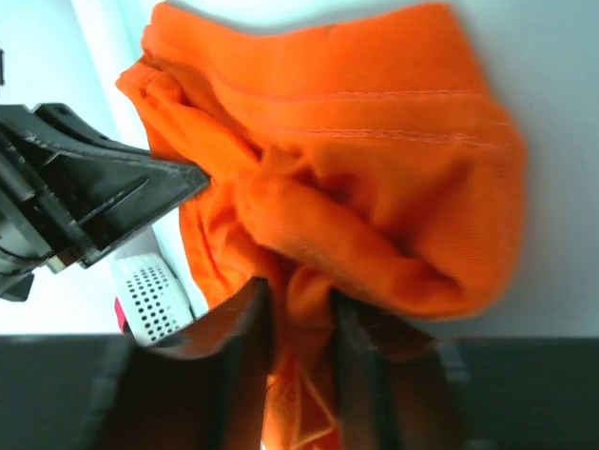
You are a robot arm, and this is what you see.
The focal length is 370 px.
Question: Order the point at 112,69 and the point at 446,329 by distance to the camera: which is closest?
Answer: The point at 446,329

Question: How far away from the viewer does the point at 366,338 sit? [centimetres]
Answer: 7.6 cm

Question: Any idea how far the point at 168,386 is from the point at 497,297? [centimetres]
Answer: 7.9 cm

